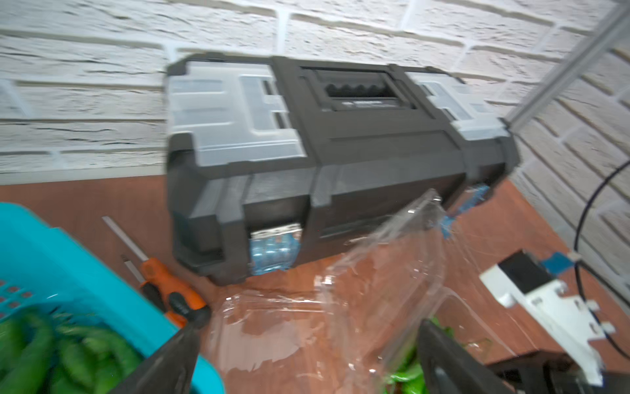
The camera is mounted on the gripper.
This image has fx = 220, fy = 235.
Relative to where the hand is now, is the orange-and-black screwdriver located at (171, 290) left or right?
left
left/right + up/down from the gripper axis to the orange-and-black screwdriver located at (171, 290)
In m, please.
0.156 m left, then 0.105 m down
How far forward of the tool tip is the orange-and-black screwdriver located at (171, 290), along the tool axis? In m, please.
0.116 m
